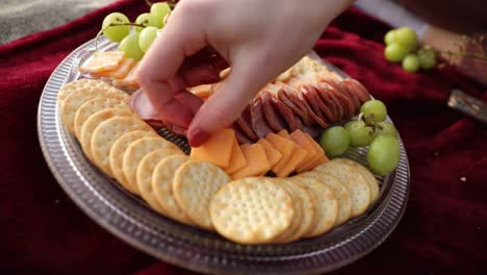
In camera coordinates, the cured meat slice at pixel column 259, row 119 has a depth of 0.498 m.
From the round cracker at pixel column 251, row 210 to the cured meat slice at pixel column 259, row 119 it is 0.091 m.
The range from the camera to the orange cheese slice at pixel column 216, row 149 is 0.454 m.
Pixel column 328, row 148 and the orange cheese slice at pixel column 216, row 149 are 0.087 m apart.
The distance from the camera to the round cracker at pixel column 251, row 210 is 0.426 m.
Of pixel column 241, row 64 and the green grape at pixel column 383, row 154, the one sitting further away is the green grape at pixel column 383, row 154.
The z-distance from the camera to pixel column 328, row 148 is 0.499 m.
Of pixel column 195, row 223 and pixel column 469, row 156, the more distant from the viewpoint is pixel column 469, row 156.
